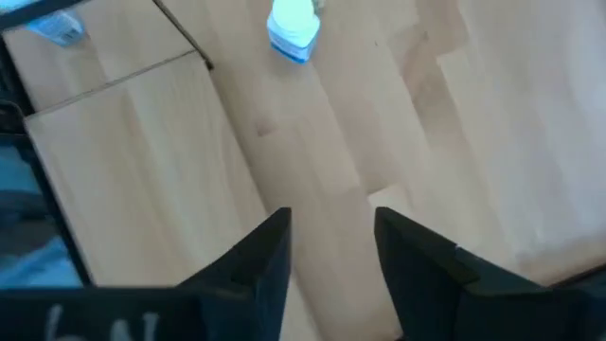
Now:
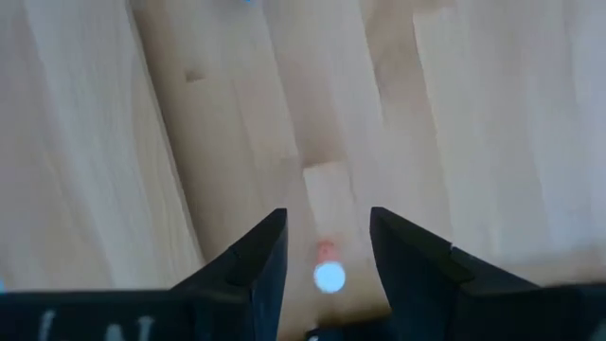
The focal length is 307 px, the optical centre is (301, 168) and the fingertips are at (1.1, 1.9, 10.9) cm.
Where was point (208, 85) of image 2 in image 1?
[278, 137]
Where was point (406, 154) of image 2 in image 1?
[451, 172]
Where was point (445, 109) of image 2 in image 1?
[476, 129]
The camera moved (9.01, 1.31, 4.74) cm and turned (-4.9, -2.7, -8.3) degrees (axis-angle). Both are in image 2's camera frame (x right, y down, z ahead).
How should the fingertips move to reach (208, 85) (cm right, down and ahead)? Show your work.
Match in image 1: (278, 137)
Lens distortion: small
With the camera's turn undone = (278, 137) rotated by (4.9, 2.7, 8.3) degrees = (299, 108)
Shift in x = 299 - 208 = 91 px
Pixels from centre = 299 - 301 = -2 px
Depth = (focal length × move right - pixels from centre × move ahead) / shift = (307 × 9.01 - (-2) × 4.74) / 91 = (2766.07 - (-9.48)) / 91 = 2775.55 / 91 = 30.5 cm
Right of the camera = (x - centre x) × depth / focal length = (208 - 301) × 30.5 / 307 = -9.2 cm
Down from the camera = (y - centre y) × depth / focal length = (85 - 168) × 30.5 / 307 = -8.2 cm
Offset = (right, down, depth) - fingertips = (-9.2, -8.2, 30.5) - (1.1, 1.9, 10.9) = (-10.3, -10.1, 19.6) cm
Would closing now pinch that exact spot? no
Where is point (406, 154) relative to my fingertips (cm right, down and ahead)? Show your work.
Match in image 1: (451, 172)
Lens distortion: small
With the camera's turn undone = (451, 172) rotated by (4.9, 2.7, 8.3) degrees = (469, 169)
Shift in x = 469 - 406 = 63 px
Pixels from centre = 469 - 301 = 168 px
Depth = (focal length × move right - pixels from centre × move ahead) / shift = (307 × 9.01 - 168 × 4.74) / 63 = (2766.07 - 796.32) / 63 = 1969.75 / 63 = 31.3 cm
Right of the camera = (x - centre x) × depth / focal length = (406 - 301) × 31.3 / 307 = 10.7 cm
Down from the camera = (y - centre y) × depth / focal length = (154 - 168) × 31.3 / 307 = -1.4 cm
Offset = (right, down, depth) - fingertips = (10.7, -1.4, 31.3) - (1.1, 1.9, 10.9) = (9.6, -3.3, 20.4) cm
Would closing now pinch that exact spot? no
